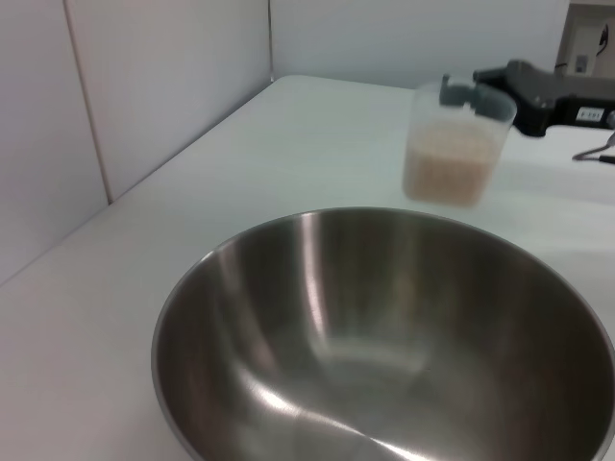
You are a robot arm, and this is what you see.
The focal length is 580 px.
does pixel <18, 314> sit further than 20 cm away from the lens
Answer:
yep
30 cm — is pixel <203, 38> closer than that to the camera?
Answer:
nope
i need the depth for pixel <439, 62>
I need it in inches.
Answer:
32 in
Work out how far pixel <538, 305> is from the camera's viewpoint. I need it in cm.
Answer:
34 cm
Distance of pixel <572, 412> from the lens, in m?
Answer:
0.30 m
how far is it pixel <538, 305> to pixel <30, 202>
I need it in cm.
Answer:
38 cm
